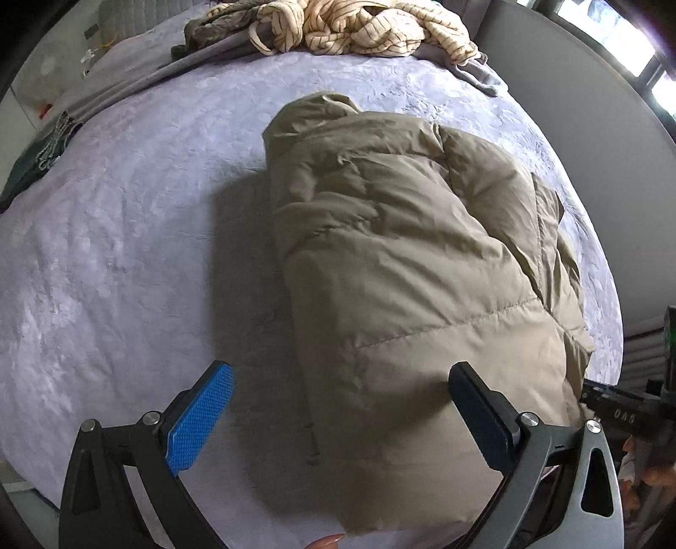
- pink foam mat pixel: no pink foam mat in this image
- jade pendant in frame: false
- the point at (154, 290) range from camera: 0.222 m
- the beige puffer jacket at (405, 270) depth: 0.129 m
